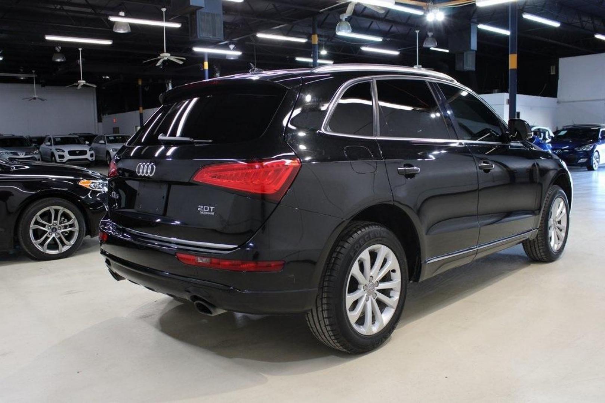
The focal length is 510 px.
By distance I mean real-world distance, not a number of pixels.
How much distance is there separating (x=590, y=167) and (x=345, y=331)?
15475 millimetres

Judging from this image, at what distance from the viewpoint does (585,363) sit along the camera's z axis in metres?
2.64

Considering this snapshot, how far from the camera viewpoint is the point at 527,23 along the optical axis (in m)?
23.0

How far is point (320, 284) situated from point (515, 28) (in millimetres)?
13174

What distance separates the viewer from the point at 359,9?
62.1 ft

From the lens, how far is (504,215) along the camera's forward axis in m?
3.74

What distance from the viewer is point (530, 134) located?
4004mm

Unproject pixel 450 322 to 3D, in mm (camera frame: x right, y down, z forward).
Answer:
(938, 773, 3240)

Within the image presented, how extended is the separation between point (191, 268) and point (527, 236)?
115 inches

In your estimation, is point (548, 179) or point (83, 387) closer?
point (83, 387)

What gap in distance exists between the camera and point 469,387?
242cm

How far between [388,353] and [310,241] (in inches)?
34.9

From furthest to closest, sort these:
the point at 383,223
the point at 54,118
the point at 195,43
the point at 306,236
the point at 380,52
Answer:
the point at 54,118
the point at 380,52
the point at 195,43
the point at 383,223
the point at 306,236

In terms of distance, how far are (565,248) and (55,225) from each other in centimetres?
518

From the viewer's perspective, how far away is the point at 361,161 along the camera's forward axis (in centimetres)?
266

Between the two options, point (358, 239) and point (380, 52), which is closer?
point (358, 239)

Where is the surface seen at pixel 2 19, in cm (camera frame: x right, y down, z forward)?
(-1054, -640, 1789)

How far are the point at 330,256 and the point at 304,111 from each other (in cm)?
74

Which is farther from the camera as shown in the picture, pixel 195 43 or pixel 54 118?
pixel 54 118

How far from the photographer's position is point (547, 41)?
2503 cm

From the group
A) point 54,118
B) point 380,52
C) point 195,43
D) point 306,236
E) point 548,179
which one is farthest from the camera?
point 54,118

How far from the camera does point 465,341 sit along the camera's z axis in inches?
116

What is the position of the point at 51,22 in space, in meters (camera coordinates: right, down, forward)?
(-9.02, -6.45, 18.31)
